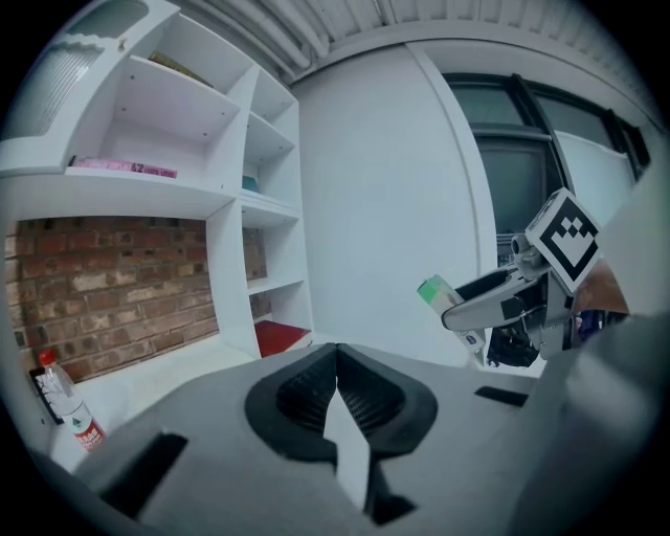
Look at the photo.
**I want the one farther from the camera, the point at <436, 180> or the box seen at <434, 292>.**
point at <436, 180>

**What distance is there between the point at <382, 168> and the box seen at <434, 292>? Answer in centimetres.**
81.1

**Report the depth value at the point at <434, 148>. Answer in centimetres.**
62.6

